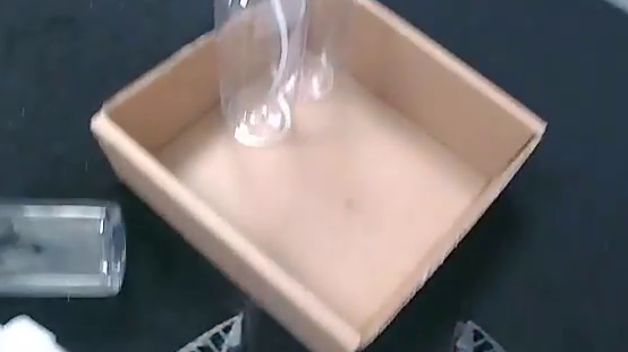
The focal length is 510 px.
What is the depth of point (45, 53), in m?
0.302
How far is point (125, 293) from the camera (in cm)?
24.9
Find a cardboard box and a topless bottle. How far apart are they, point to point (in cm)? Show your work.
Cardboard box: pixel (218, 247), depth ~ 22.8 cm
Topless bottle: pixel (30, 247), depth ~ 22.8 cm
Gap in the image plane ~ 8.2 cm
Depth gap = 22.8 - 22.8 = 0.0 cm
Distance = sqrt(gap in the image plane**2 + depth gap**2) = sqrt(8.2**2 + 0.0**2) = 8.2 cm
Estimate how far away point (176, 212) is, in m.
0.236
